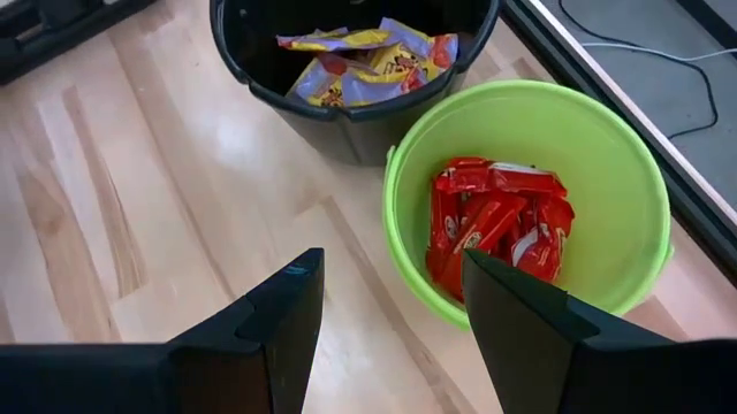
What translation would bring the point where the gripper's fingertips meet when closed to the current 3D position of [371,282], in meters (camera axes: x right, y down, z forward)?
(-0.007, 0.046, 0.204)

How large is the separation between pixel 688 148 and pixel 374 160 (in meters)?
1.304

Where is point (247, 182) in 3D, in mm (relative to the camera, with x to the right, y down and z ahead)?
(-111, -21, 346)

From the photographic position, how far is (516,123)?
0.246m

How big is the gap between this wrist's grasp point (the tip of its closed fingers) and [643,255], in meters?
0.161

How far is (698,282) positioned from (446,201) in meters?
0.206

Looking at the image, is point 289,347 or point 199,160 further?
point 199,160

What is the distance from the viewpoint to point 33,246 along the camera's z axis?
1.149ft

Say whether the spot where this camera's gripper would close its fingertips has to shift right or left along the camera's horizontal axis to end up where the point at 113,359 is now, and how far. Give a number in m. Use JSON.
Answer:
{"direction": "left", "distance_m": 0.034}

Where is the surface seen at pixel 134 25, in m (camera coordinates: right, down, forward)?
(-0.254, -0.196, 0.404)

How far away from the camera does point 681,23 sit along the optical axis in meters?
1.258

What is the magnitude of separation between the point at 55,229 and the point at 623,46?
1.576 m

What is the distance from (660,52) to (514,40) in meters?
1.268

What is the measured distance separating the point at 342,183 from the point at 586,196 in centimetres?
19.1

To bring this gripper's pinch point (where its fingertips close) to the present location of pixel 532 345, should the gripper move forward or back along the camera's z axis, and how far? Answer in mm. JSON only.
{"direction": "back", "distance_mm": 38}

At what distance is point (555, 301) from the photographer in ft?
0.237

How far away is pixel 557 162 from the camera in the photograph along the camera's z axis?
258 mm

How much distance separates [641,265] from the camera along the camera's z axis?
0.633 ft

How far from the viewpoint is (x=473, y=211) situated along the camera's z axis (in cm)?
28.3

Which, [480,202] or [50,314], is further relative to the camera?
[50,314]

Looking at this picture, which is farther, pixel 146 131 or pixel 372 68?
pixel 146 131

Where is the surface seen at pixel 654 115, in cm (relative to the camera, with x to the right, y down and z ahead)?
(91.7, -28.6, 118.4)

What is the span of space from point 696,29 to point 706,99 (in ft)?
0.861

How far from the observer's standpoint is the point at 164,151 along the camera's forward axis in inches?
14.27

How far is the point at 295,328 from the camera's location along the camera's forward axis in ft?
0.244

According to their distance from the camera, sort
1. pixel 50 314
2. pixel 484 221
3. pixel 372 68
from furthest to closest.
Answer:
pixel 50 314
pixel 372 68
pixel 484 221

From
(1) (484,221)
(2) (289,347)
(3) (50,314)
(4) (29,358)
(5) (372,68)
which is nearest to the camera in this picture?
(4) (29,358)
